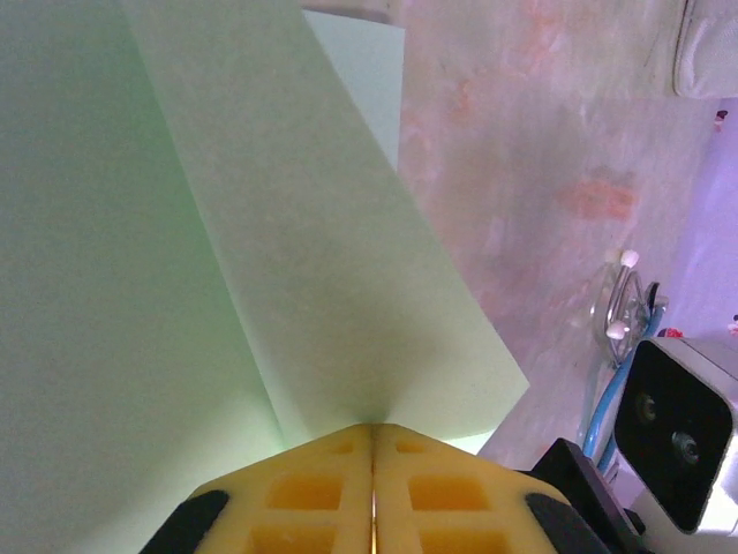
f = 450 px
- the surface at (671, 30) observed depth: 29.3 centimetres
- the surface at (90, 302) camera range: 7.1 centimetres
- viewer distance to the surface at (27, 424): 6.9 centimetres
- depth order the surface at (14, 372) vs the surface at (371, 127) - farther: The surface at (371, 127)
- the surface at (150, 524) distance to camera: 8.9 centimetres
